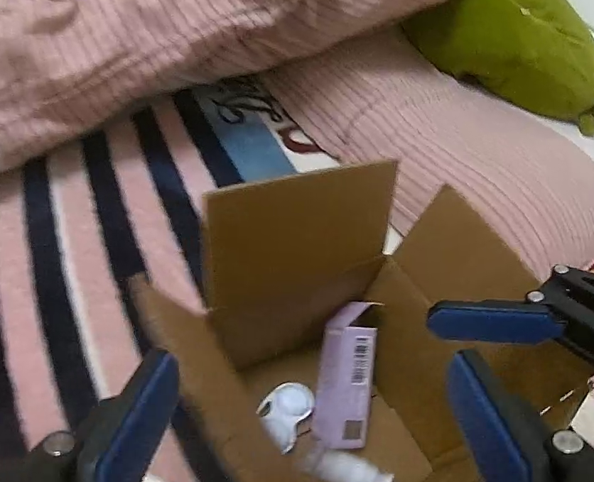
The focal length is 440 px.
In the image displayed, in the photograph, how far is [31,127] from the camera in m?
0.353

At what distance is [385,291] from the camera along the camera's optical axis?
0.990 feet

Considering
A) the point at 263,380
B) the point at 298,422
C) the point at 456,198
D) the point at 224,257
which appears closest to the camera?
the point at 224,257

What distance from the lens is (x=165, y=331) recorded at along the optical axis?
6.20 inches

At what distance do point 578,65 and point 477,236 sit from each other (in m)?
0.451

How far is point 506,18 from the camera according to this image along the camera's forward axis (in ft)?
1.648

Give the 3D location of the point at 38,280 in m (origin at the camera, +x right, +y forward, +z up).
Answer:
(-0.221, 0.324, -0.034)

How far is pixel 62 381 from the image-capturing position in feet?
0.912

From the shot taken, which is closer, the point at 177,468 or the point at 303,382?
the point at 177,468

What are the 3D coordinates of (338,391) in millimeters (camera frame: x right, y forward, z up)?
(27, 280, -101)

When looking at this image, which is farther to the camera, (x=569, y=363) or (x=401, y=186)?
(x=401, y=186)

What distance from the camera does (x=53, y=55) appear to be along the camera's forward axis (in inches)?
13.34

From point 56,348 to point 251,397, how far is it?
6.16 inches

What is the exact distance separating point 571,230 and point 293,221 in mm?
351

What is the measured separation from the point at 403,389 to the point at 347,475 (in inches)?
3.32

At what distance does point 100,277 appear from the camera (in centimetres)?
34.5

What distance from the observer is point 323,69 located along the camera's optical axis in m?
0.538
